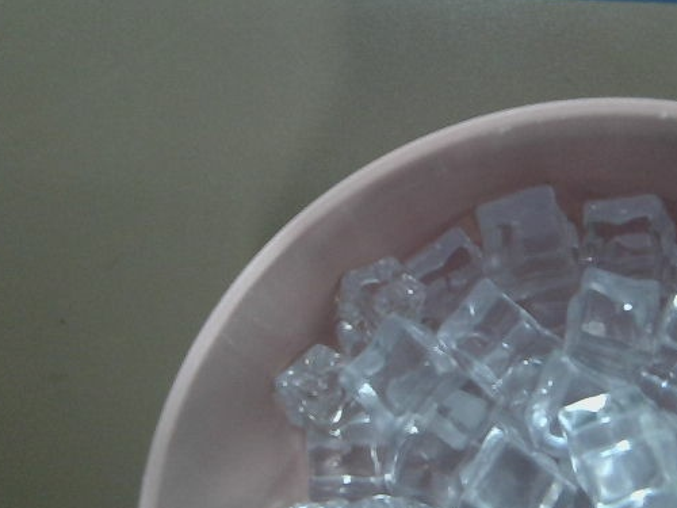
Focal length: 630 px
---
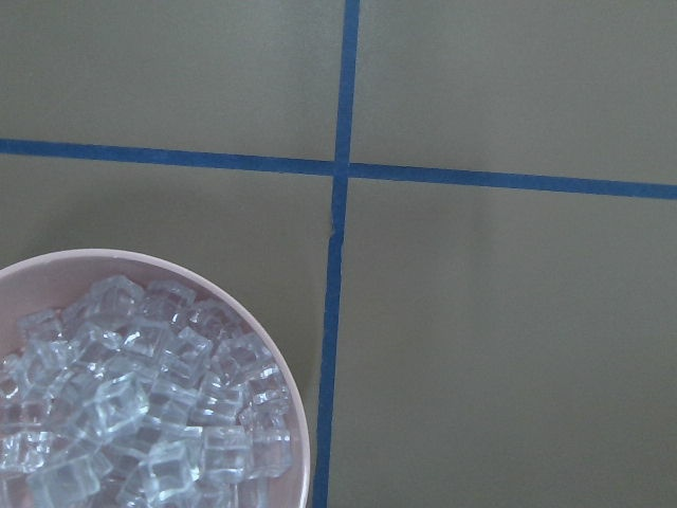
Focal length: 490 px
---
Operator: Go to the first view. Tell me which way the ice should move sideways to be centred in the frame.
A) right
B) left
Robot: B
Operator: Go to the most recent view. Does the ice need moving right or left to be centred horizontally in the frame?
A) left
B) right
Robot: B
